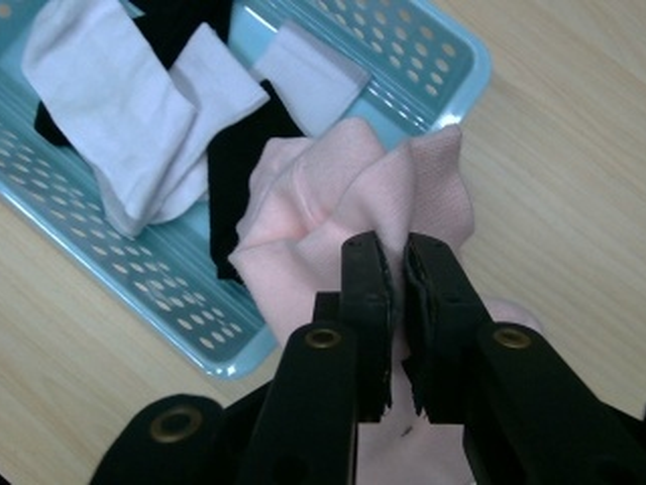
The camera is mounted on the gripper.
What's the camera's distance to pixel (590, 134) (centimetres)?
around 28.7 centimetres
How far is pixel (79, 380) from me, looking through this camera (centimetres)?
around 30.7 centimetres
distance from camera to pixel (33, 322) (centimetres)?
around 31.3 centimetres
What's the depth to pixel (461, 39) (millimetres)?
around 215 millimetres
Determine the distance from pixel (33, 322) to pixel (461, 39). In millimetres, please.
around 325 millimetres
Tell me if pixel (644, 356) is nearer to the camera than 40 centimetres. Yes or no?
yes
